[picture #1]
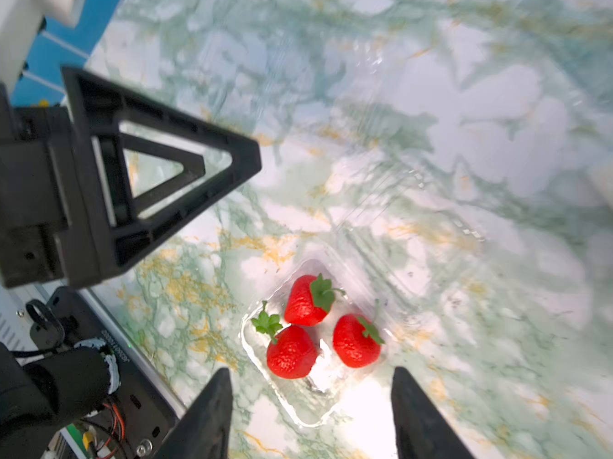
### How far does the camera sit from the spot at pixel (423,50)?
Roughly 0.274 m

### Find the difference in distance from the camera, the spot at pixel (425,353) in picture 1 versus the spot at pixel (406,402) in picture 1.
Roughly 0.176 m

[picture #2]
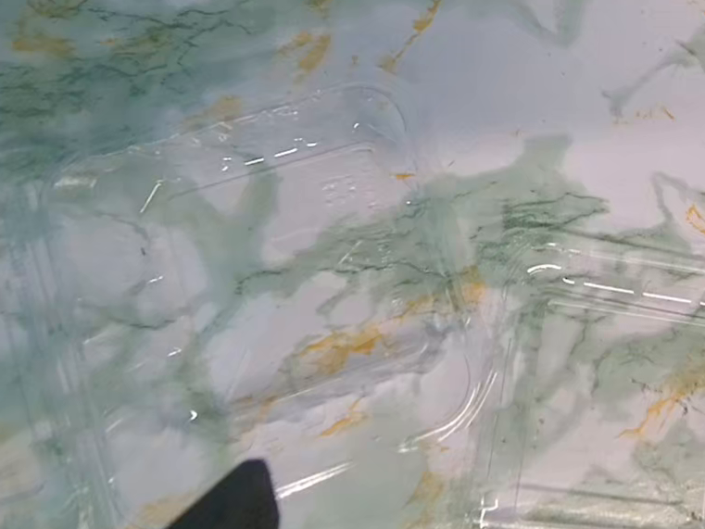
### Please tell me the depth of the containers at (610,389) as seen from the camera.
Roughly 0.211 m

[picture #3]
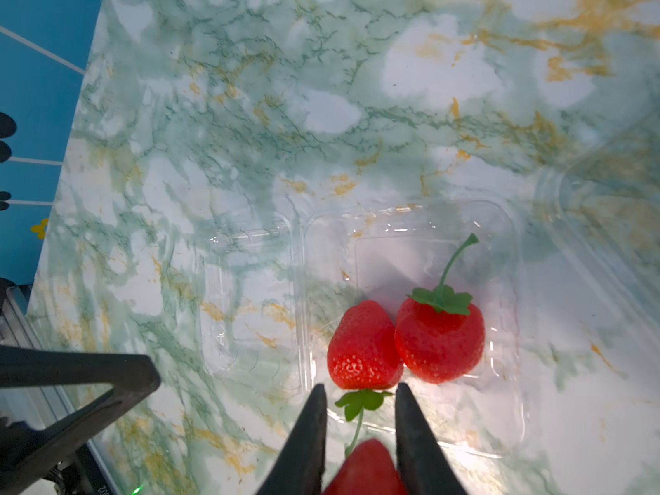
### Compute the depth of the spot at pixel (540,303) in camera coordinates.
Roughly 0.119 m

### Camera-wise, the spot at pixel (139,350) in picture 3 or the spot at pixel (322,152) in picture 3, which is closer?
The spot at pixel (322,152) in picture 3

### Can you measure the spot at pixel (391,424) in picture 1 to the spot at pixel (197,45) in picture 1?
Roughly 0.401 m

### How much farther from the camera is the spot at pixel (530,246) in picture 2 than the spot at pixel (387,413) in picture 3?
0.054 m

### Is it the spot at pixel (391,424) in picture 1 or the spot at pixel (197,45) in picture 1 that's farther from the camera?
The spot at pixel (197,45) in picture 1

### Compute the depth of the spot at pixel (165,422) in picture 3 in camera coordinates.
Roughly 0.265 m

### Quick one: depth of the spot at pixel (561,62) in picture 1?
Roughly 0.249 m

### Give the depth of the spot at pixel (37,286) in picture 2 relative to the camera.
Roughly 0.237 m

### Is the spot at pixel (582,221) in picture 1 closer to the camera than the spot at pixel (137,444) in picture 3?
Yes

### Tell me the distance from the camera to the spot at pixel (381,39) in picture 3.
Roughly 0.147 m

